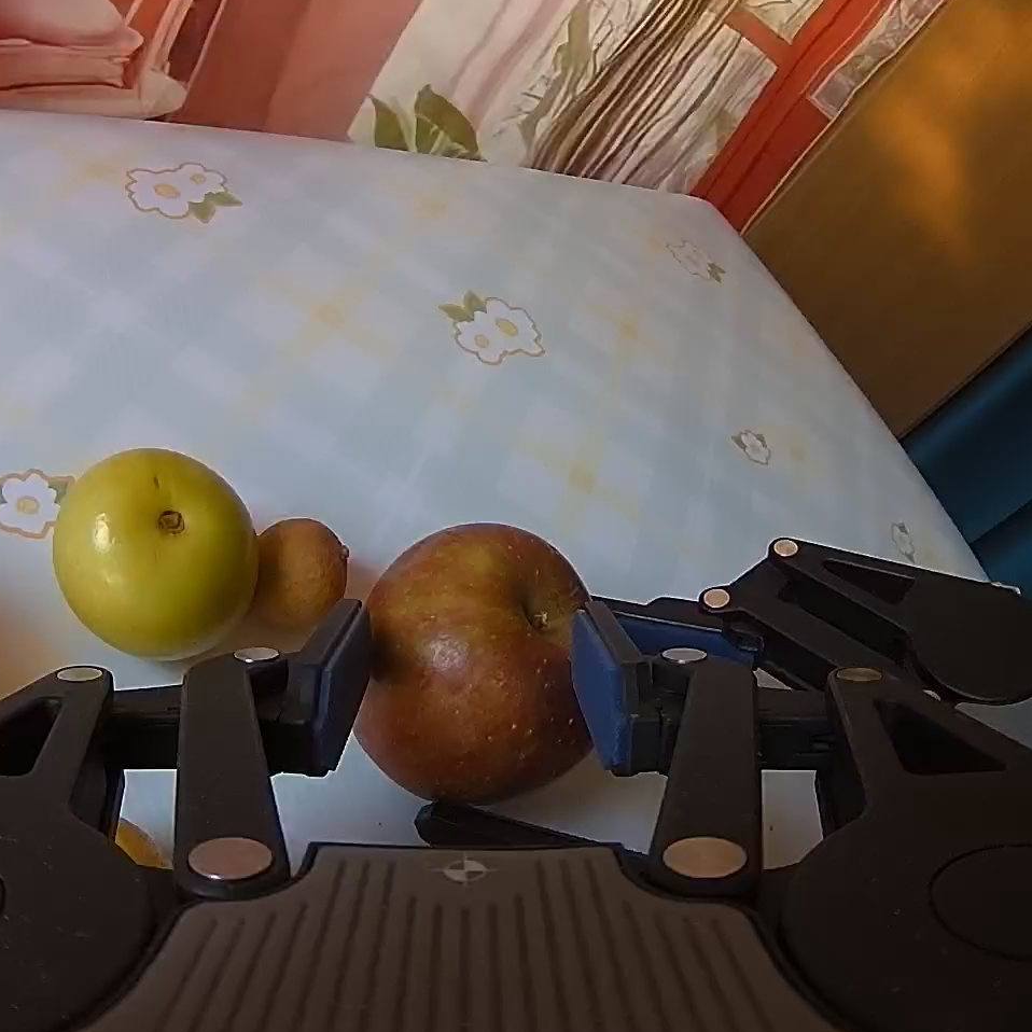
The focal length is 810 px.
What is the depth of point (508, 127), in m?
0.514
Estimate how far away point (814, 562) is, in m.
0.202
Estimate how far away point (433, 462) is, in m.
0.264
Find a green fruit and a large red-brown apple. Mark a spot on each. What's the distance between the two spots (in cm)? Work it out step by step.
Green fruit: pixel (150, 540), depth ≈ 15.6 cm
Large red-brown apple: pixel (468, 710), depth ≈ 15.0 cm
Gap in the image plane ≈ 7.2 cm
Depth gap = 15.6 - 15.0 = 0.6 cm
Straight-line distance = √(gap in the image plane² + depth gap²) = √(7.2² + 0.6²) = 7.2 cm
